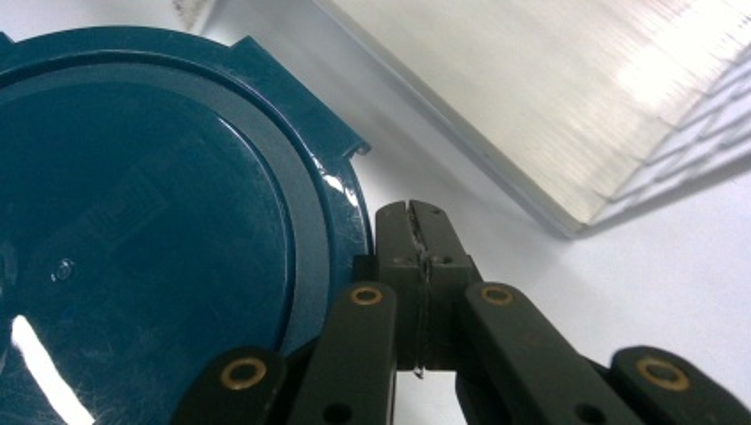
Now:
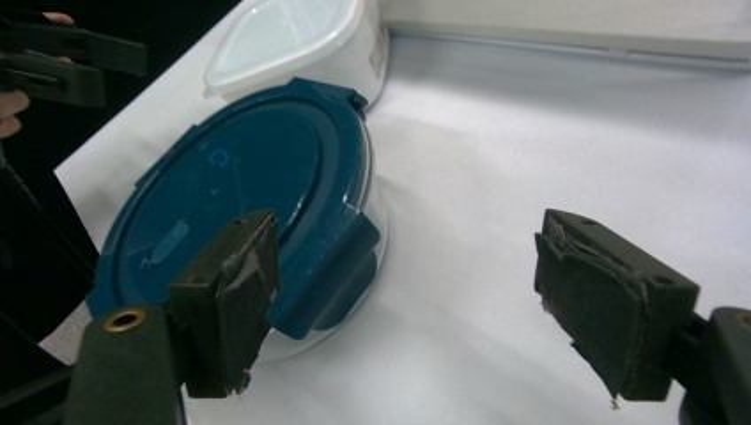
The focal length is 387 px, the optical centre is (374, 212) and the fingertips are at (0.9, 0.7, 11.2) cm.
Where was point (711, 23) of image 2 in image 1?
[562, 175]
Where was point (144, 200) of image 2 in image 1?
out of view
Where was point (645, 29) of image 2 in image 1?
[509, 144]
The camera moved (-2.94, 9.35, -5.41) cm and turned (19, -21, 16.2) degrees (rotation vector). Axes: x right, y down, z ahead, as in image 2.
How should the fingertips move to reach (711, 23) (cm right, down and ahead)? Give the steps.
Match in image 1: (562, 175)
Lens distortion: small
Without the rotation = (562, 175) rotated by (-19, 21, -16.2) degrees = (780, 221)
Disparity in y = 221 - 23 = 198 px
Pixels from centre = 221 - 212 = 9 px
Depth = (focal length · move down - pixels from centre · move ahead) / disparity = (387 · 9.35 - 9 · (-5.41)) / 198 = (3618.45 - (-48.69)) / 198 = 3667.14 / 198 = 18.5 cm
Right of the camera = (x - centre x) · depth / focal length = (711 - 374) · 18.5 / 387 = 16.1 cm
Down from the camera = (y - centre y) · depth / focal length = (23 - 212) · 18.5 / 387 = -9.0 cm
From the fingertips = (right, down, depth) - fingertips = (16.1, -9.0, 18.5) - (0.9, 0.7, 11.2) = (15.2, -9.7, 7.3) cm
Between the fingers? no
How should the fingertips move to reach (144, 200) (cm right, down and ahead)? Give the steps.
Match in image 1: out of view, so can't triangulate
Estimated depth ≈ 20.1 cm
Right of the camera ≈ -12.1 cm
Down from the camera ≈ -0.6 cm
From the fingertips = (right, down, depth) - fingertips = (-12.1, -0.6, 20.1) - (0.9, 0.7, 11.2) = (-13.0, -1.3, 8.9) cm
Between the fingers? no
